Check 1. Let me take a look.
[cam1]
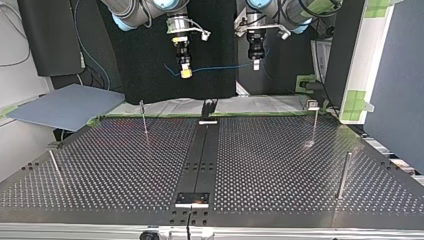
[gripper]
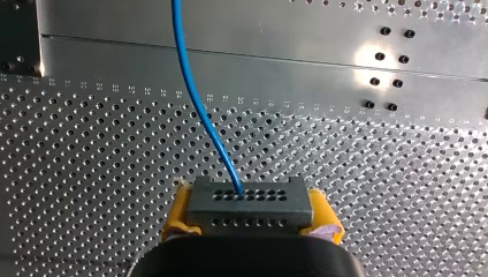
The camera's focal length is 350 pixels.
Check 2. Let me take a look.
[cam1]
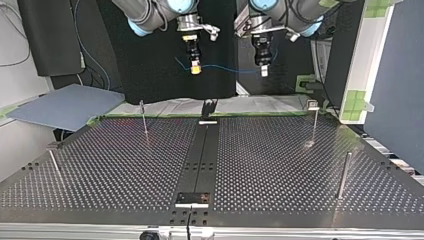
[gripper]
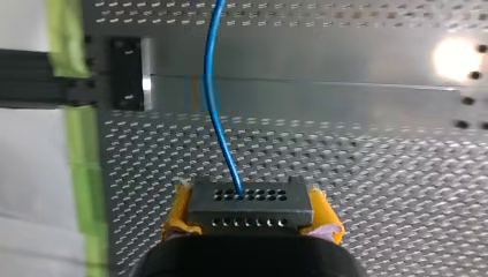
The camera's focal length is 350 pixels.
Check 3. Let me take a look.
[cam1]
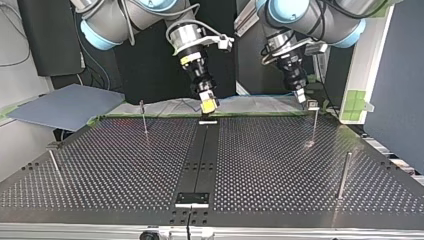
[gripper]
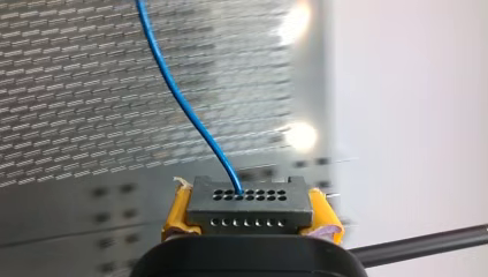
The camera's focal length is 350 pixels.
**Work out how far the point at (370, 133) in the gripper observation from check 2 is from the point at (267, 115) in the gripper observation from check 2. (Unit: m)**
0.136

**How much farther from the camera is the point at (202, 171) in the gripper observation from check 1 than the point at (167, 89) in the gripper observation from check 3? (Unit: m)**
0.069

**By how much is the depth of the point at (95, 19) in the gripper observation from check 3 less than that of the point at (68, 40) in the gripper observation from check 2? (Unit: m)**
0.084

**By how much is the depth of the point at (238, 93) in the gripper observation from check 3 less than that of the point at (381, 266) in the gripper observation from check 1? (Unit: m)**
0.104

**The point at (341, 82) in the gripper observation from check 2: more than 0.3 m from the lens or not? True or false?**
true

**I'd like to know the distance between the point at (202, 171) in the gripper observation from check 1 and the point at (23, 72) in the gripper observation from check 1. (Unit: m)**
0.253

